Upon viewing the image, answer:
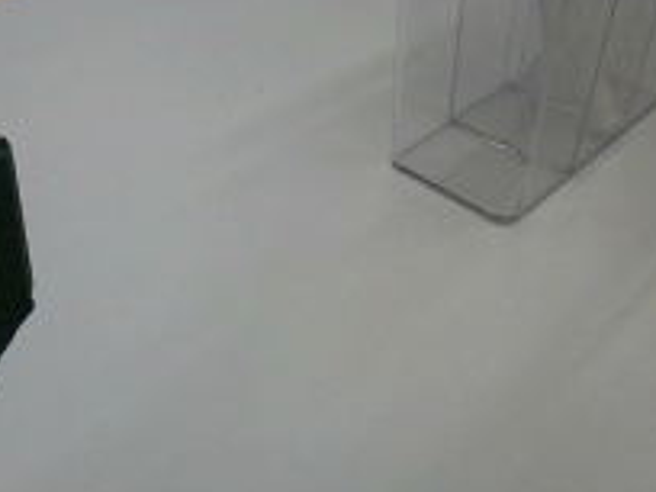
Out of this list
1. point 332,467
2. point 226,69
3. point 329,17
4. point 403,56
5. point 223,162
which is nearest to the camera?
point 332,467

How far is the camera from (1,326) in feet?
0.273

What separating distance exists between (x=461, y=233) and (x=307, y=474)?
0.110 m

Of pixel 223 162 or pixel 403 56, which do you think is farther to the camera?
pixel 223 162

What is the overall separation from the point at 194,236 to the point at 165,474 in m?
0.096

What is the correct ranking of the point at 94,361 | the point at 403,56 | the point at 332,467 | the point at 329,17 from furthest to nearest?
the point at 329,17, the point at 403,56, the point at 94,361, the point at 332,467

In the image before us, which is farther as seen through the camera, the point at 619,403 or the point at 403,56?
the point at 403,56

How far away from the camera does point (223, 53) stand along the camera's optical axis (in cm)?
37.0

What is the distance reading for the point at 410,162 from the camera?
28.1 cm

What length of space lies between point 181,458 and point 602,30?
0.190 meters

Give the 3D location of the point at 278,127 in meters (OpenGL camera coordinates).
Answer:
(-0.023, 0.055, -0.316)

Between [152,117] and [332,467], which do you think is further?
[152,117]

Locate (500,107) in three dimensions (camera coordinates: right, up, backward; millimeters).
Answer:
(58, 47, -238)

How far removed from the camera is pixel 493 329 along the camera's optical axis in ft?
0.741

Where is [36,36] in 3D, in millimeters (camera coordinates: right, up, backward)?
(-169, 121, -390)

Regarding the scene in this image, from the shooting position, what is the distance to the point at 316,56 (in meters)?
0.365

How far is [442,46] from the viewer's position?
23.7 cm

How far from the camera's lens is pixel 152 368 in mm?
217

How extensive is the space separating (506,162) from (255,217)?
95 mm

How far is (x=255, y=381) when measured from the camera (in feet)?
0.699

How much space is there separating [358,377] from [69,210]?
13.9 cm

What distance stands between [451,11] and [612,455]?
14.2 cm

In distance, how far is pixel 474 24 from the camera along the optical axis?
22.4cm
